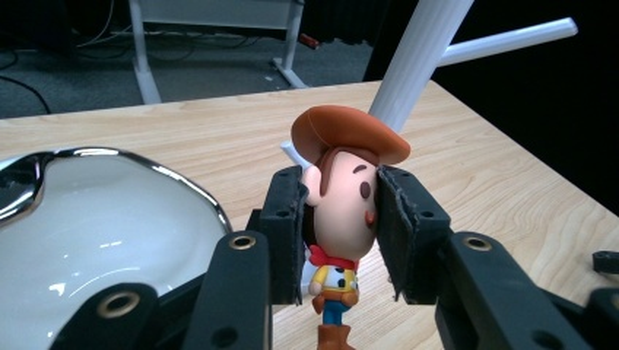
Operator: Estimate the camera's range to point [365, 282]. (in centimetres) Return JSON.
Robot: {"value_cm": 27.0}
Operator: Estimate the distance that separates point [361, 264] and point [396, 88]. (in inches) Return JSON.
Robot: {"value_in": 7.1}
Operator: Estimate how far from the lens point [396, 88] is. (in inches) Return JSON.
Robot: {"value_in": 5.8}
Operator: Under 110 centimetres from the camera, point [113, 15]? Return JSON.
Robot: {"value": false}
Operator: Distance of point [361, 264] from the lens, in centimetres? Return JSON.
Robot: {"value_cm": 28.1}
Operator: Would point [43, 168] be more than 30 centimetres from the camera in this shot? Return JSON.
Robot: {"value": false}
